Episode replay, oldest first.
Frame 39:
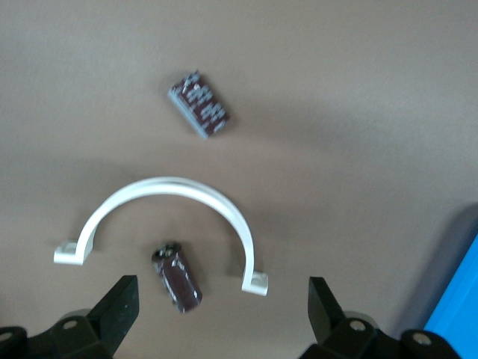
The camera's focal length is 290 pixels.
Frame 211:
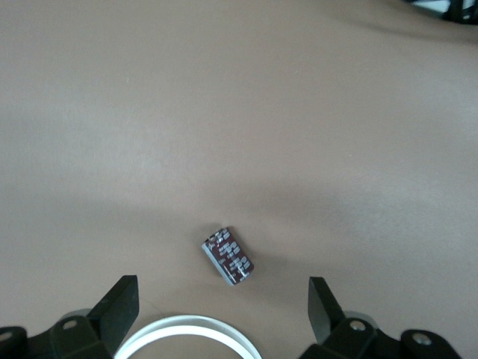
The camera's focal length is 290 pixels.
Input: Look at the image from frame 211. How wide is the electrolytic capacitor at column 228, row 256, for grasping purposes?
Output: I'd put it at 0.029 m.
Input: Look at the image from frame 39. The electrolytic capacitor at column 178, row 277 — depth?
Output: Roughly 0.270 m from the viewpoint.
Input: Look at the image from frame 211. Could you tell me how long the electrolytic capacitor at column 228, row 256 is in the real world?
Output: I make the electrolytic capacitor at column 228, row 256 about 0.050 m.
